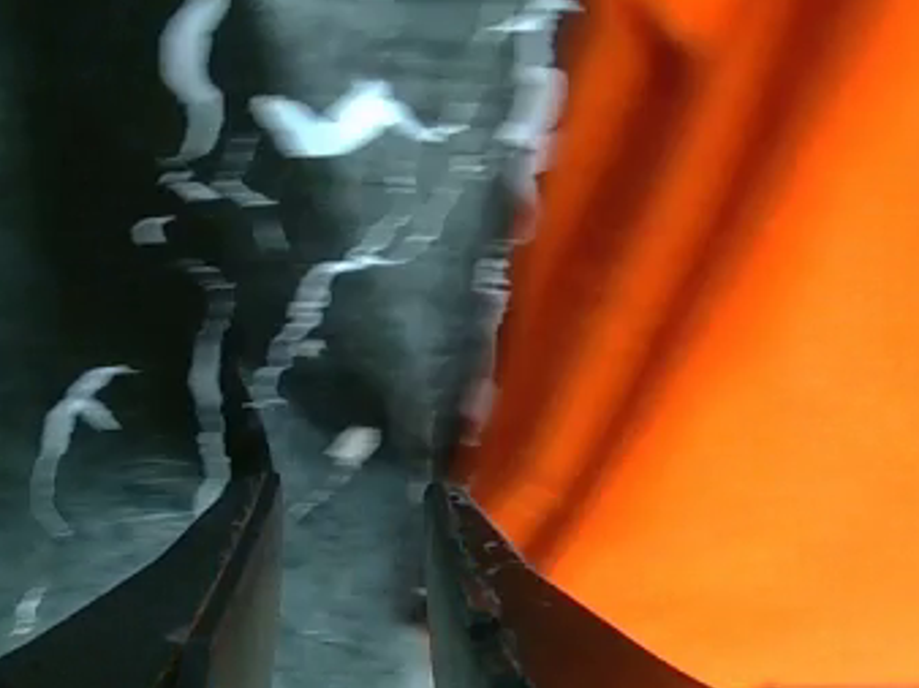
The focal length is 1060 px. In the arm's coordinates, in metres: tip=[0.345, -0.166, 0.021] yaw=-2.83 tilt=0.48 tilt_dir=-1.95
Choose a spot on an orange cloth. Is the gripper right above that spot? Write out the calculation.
Orange cloth: at (865, 395)
Where the gripper would land: (334, 481)
Offset right in the picture: about 0.063 m
Offset up in the picture: about 0.021 m
Picture right, in the arm's axes = (cos(yaw), sin(yaw)) = (cos(-2.83), sin(-2.83)) = (-0.952, -0.307)
Picture up, in the arm's axes = (-sin(yaw), cos(yaw)) = (0.307, -0.952)
Move = offset right * picture right + offset up * picture up = 0.063 * (-0.952, -0.307) + 0.021 * (0.307, -0.952) = (-0.054, -0.039) m
Target = tip + move = (0.345, -0.166) + (-0.054, -0.039) = (0.291, -0.205) m
Length of the move = sqrt((-0.054)^2 + (-0.039)^2) = 0.067 m
Lined up (within 0.02 m)? 0.067 >= 0.02, so no
